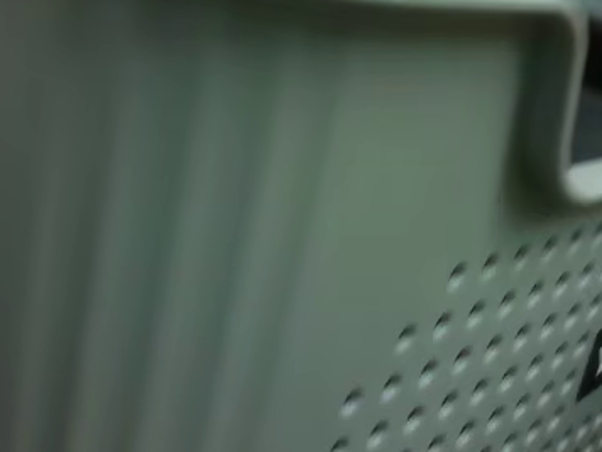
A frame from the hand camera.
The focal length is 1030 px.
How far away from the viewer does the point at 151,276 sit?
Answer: 14.1 centimetres
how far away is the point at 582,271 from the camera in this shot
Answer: 21.6 centimetres
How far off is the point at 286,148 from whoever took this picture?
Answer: 13.6 centimetres
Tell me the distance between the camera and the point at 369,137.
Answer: 14.2 centimetres
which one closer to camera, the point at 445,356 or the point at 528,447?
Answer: The point at 445,356
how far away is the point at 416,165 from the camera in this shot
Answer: 15.3 centimetres
